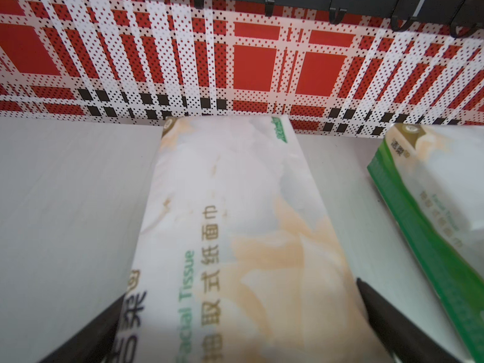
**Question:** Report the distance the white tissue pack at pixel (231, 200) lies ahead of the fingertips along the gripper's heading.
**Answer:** 0.016m

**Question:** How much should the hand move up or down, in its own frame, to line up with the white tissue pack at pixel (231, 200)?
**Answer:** 0.036m up

